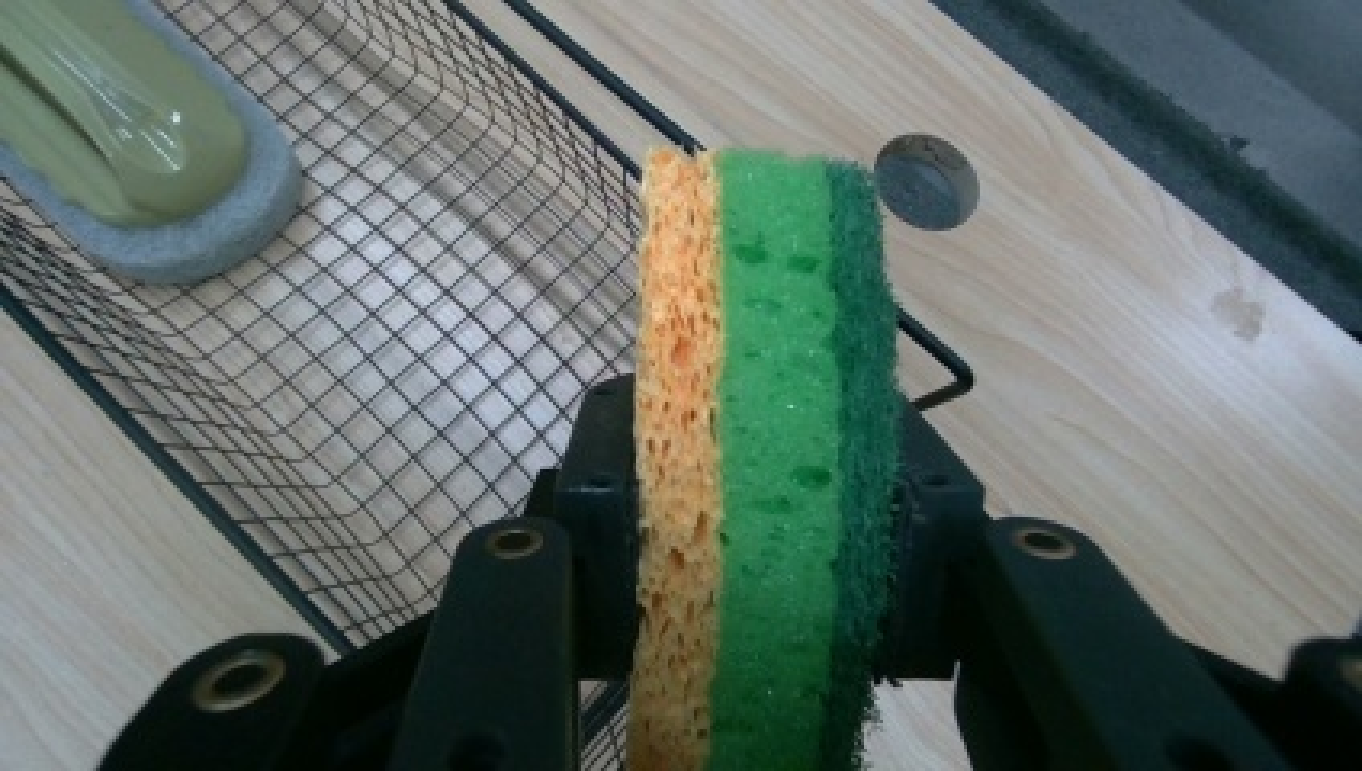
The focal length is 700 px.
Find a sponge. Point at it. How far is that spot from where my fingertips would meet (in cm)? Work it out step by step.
Where the fingertips would meet: pixel (735, 425), depth ≈ 11.2 cm
Sponge: pixel (762, 383), depth ≈ 7.3 cm
Ahead = object depth - fingertip depth = 7.3 - 11.2 = -3.9 cm
Right of the fingertips ≈ 0.0 cm
Down from the fingertips ≈ -0.7 cm
Straight-line distance = √(ahead² + right² + down²) = √((-3.9)² + 0.0² + (-0.7)²) = 4.0 cm
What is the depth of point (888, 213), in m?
0.307
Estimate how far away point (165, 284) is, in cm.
25.5
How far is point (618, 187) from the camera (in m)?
0.290
